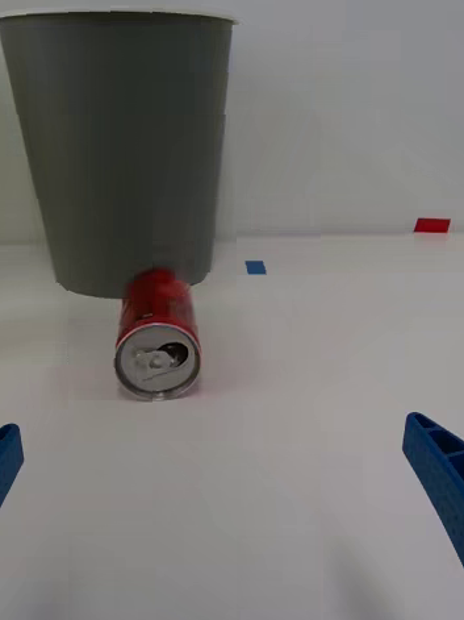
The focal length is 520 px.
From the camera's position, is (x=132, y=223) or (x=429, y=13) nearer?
(x=132, y=223)

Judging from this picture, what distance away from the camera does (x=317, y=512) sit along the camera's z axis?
0.807 feet

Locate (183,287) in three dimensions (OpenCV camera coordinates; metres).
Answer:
(-0.036, -0.017, 0.375)

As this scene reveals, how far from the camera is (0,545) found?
0.22 meters

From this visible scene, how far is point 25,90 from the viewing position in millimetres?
390

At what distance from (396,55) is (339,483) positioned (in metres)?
0.48

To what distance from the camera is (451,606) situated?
0.21 metres

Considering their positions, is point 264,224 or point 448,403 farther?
point 264,224

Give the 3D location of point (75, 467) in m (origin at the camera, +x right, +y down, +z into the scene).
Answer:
(-0.081, 0.081, 0.267)

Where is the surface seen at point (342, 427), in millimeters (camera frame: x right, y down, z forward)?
(63, 67, 303)

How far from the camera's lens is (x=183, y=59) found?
37.8 cm

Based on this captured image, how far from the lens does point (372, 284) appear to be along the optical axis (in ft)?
1.64

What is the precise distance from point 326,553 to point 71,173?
330 millimetres

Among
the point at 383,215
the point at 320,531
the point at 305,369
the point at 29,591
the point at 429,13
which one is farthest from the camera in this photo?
the point at 383,215

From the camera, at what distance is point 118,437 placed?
28.9 cm

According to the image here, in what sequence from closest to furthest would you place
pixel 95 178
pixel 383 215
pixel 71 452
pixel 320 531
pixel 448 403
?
1. pixel 320 531
2. pixel 71 452
3. pixel 448 403
4. pixel 95 178
5. pixel 383 215

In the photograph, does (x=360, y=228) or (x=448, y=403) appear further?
(x=360, y=228)

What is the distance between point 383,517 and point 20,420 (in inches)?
8.05

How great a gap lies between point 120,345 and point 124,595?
0.14m

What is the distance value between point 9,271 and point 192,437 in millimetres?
325

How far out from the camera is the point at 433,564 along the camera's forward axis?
223mm

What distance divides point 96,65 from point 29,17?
2.27 inches

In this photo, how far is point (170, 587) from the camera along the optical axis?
0.684 ft
